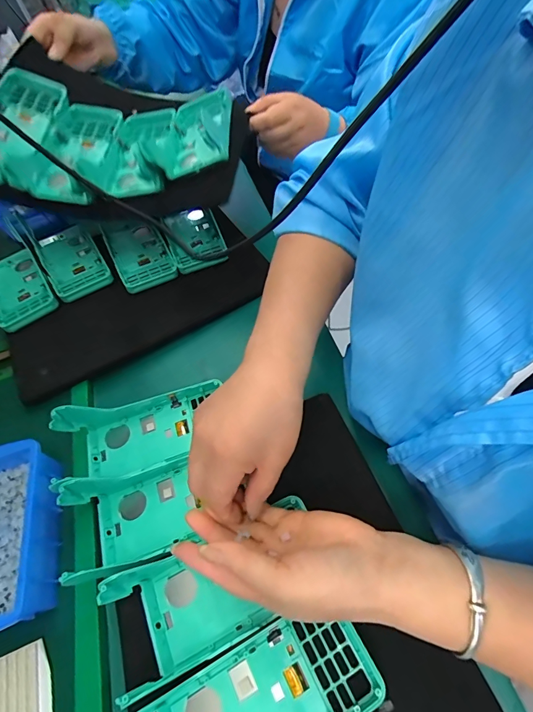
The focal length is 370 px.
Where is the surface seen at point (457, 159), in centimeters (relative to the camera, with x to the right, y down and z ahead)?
(11.0, -11.2, 21.4)

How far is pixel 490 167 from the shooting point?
0.200 meters

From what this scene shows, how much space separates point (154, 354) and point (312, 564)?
1.046ft

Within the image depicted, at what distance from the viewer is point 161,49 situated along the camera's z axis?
0.676m

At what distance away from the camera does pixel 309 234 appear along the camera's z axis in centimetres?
32.3

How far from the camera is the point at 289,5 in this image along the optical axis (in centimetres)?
60.7

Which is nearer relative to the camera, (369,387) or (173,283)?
(369,387)

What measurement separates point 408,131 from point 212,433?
0.223 meters

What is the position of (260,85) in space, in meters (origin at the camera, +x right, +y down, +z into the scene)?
(-0.012, -0.549, 0.760)

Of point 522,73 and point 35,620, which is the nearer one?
point 522,73

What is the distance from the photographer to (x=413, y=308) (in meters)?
0.249

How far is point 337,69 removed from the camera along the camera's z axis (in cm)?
61.7

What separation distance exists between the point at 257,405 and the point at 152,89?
0.751 metres

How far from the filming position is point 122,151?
1.580 ft

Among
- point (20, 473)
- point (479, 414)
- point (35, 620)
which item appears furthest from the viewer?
point (20, 473)

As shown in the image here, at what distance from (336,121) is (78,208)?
15.32 inches

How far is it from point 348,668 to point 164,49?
91.7cm

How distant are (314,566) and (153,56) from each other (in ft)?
2.725

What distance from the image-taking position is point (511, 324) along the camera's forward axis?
0.605 feet

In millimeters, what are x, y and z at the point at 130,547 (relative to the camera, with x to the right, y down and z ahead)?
(-124, 173, 339)

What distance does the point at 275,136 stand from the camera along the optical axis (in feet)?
1.577

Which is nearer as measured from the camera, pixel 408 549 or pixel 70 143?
pixel 408 549

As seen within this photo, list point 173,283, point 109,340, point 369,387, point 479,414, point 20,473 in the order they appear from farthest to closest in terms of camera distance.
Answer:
1. point 173,283
2. point 109,340
3. point 20,473
4. point 369,387
5. point 479,414
